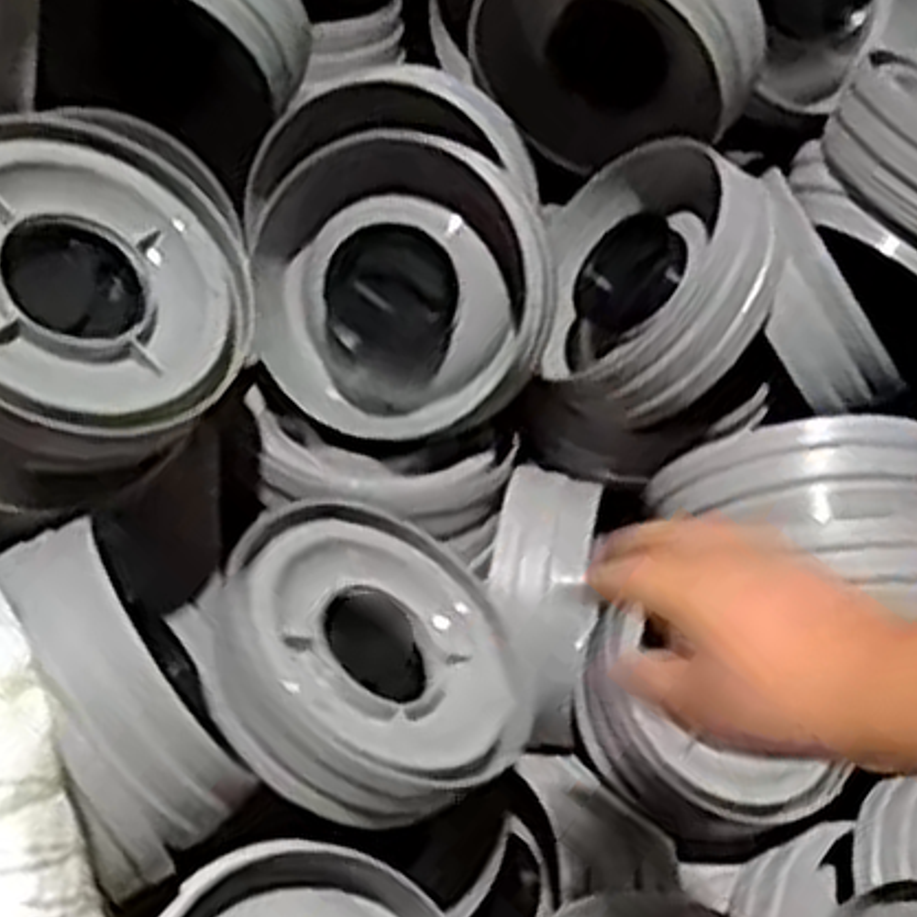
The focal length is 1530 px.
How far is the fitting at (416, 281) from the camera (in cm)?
82.5
